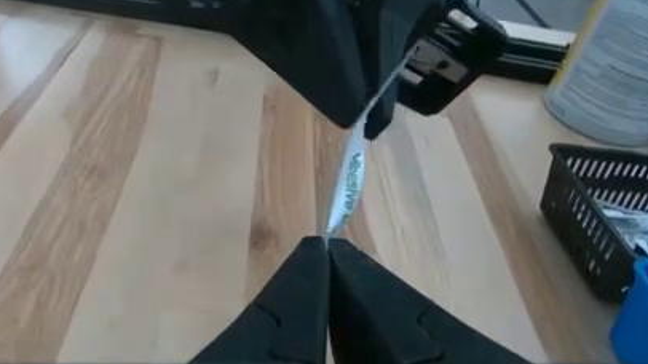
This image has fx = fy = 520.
Measured in 3D, the distance from point (147, 320) to point (107, 75) is 10.1 in.
Depth-wise, of point (104, 155) and point (107, 75), the nearer is point (104, 155).
Point (147, 320) is at a depth of 10.6 in.
Measured from the camera, the farther of point (256, 114) and point (430, 269) is point (256, 114).
